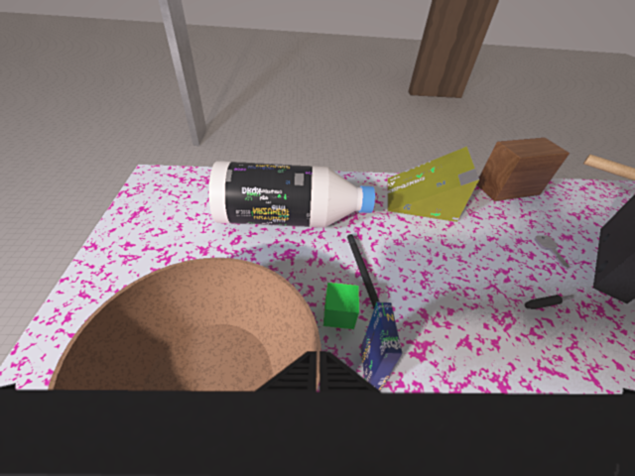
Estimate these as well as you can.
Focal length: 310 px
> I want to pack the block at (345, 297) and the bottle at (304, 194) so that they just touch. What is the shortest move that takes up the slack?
8 centimeters.
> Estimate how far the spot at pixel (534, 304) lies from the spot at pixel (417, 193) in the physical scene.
17 centimeters.
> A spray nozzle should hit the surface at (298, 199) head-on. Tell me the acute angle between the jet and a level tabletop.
31 deg.
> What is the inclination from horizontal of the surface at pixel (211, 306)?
45 deg.
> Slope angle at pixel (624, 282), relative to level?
90 deg.
